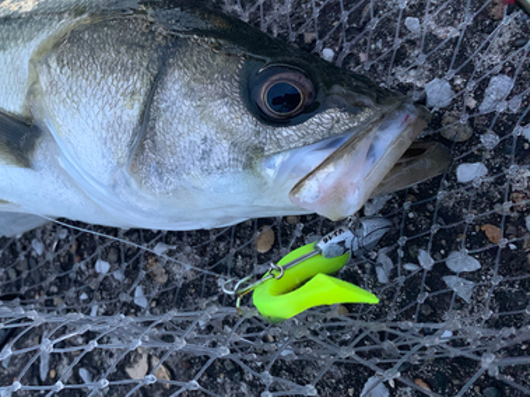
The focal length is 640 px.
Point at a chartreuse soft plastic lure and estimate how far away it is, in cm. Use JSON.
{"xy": [312, 274], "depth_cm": 23.5}
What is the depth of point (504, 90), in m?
0.253
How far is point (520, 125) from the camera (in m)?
0.248
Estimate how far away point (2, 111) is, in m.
0.247
